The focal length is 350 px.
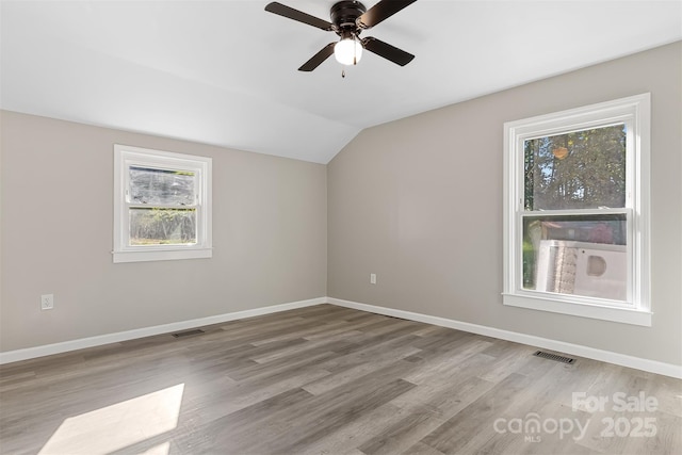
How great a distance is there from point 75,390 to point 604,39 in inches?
183

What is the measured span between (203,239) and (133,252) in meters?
0.77

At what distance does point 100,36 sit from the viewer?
255cm

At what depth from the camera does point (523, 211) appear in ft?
11.6

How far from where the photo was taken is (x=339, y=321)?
14.3 ft

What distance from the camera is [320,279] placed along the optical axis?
17.9 feet

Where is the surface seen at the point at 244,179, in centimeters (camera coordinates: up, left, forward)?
(63, 126, 460)

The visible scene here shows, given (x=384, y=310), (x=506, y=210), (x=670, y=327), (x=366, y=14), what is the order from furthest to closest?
(x=384, y=310)
(x=506, y=210)
(x=670, y=327)
(x=366, y=14)

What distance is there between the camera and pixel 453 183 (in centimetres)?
399

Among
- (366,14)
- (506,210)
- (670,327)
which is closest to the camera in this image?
(366,14)

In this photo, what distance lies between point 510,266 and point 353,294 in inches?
89.4

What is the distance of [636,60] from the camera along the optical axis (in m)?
2.85

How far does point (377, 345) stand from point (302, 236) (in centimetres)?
229

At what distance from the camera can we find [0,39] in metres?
2.48

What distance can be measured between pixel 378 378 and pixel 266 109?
305 cm

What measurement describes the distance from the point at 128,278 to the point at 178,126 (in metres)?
1.70

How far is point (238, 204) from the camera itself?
14.9ft

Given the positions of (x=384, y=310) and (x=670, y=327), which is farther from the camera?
(x=384, y=310)

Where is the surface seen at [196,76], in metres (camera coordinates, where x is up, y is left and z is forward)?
(1.38, 1.31, 3.19)

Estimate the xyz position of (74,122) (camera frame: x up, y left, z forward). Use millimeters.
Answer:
(1002, 2535, 3330)

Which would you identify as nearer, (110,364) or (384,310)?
(110,364)

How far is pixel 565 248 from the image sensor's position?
331 centimetres

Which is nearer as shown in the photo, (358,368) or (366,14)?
(366,14)
